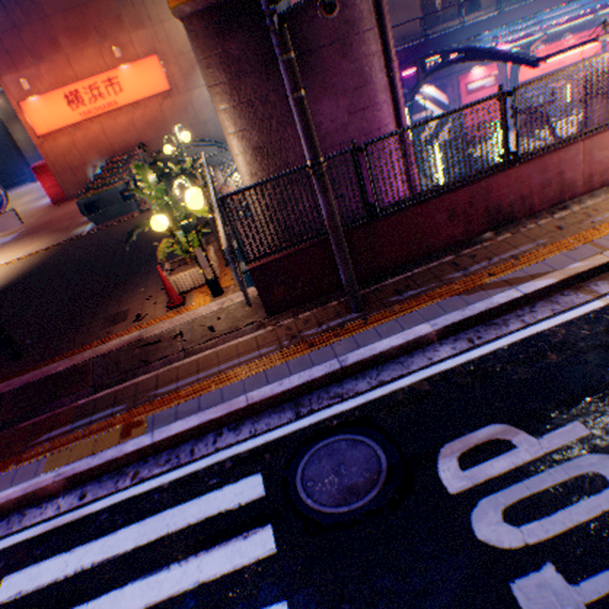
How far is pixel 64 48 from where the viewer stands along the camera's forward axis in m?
21.3

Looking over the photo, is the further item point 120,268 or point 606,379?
point 120,268

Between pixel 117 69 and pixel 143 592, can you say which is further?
pixel 117 69

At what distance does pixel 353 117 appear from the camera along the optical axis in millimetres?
8539

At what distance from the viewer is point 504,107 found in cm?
733

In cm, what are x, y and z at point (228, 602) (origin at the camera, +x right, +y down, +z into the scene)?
(-71, 279, 428)

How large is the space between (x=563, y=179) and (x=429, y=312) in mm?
3756

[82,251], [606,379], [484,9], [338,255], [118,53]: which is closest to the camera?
[606,379]

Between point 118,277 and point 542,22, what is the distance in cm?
2361

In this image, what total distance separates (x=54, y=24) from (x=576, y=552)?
84.9 feet

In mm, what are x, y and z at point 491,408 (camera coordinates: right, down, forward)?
(2137, 1199, 5294)

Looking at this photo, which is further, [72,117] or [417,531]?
[72,117]

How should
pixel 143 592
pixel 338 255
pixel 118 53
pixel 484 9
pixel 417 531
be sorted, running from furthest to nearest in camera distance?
pixel 484 9
pixel 118 53
pixel 338 255
pixel 143 592
pixel 417 531

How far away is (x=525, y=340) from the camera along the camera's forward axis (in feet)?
19.9

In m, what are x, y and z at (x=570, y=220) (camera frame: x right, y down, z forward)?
(4.48, -1.40, 7.89)

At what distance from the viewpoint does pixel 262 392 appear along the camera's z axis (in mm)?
6426

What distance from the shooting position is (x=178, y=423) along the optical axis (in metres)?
6.40

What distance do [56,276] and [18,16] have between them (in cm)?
1443

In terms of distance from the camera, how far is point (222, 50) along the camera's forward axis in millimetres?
7628

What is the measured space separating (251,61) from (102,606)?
7.80m

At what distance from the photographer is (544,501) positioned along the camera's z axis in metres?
4.21

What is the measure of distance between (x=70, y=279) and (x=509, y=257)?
11.1 meters

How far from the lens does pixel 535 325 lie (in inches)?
246
